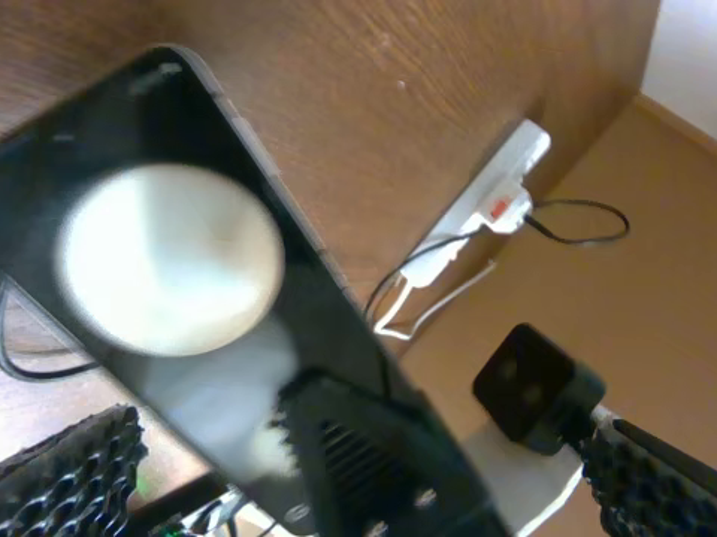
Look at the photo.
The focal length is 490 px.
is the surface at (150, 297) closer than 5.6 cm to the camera No
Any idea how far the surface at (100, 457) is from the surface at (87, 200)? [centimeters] 6.7 cm
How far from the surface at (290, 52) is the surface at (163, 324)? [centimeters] 13.2 cm
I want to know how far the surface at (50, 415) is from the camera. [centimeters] 27.0 cm
